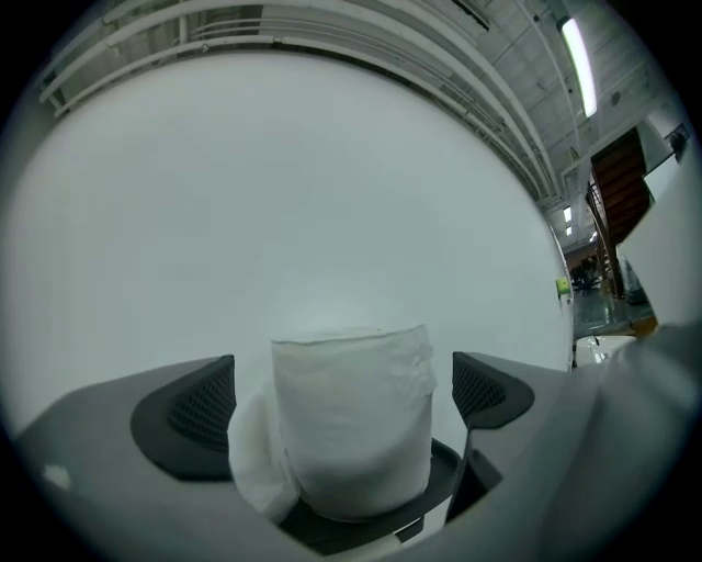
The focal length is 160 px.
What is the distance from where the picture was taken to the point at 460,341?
8.74 inches

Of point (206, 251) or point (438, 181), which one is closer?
point (206, 251)

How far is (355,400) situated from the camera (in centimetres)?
14.5

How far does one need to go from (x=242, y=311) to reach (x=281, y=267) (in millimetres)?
58

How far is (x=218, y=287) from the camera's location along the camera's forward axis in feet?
0.447

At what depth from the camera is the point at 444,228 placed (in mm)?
276

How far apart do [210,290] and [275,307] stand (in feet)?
0.227

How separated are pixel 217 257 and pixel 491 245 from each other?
53.3 centimetres

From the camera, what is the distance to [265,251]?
0.529 feet

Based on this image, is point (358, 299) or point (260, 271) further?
point (358, 299)

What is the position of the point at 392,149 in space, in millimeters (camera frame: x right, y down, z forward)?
(86, -278, 297)

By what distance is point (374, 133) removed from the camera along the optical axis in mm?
298

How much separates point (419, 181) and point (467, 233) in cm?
15.0

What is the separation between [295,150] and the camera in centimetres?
21.0

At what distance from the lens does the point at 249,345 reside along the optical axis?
134 mm

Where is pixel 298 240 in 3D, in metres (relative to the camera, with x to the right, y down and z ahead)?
(-0.059, -0.043, 0.177)

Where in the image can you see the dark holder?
[444, 474]

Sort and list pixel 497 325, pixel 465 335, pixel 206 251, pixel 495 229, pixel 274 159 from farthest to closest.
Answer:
pixel 495 229, pixel 497 325, pixel 465 335, pixel 274 159, pixel 206 251
